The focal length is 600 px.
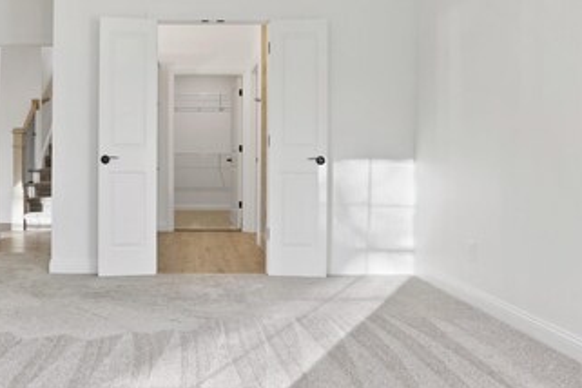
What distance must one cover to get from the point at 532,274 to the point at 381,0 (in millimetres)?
2602

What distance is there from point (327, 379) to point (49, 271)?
2953mm

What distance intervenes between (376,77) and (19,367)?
359 centimetres

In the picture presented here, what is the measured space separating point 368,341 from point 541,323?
2.85 feet

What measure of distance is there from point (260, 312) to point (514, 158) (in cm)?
166

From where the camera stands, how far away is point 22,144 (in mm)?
8071

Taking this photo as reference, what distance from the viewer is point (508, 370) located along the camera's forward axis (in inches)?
110

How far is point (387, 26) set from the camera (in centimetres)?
501

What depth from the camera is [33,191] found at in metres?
8.38

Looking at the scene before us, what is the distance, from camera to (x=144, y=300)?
3.80 metres

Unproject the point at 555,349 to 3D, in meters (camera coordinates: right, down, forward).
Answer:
(1.22, 0.73, 3.15)

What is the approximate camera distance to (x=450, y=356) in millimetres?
2934

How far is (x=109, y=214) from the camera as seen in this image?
181 inches

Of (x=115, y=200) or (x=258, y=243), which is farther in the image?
(x=258, y=243)

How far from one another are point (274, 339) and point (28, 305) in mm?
1596

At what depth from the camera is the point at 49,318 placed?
127 inches

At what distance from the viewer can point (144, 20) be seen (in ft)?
15.1

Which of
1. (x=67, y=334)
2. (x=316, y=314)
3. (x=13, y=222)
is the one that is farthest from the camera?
(x=13, y=222)

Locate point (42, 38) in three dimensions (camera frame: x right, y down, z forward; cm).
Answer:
(-235, -147, 528)

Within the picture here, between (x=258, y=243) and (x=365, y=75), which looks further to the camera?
(x=258, y=243)

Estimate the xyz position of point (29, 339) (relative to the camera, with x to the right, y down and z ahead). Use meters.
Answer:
(-1.29, 0.73, 2.81)

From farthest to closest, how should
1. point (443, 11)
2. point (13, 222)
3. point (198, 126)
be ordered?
point (198, 126)
point (13, 222)
point (443, 11)

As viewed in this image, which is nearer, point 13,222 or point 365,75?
point 365,75
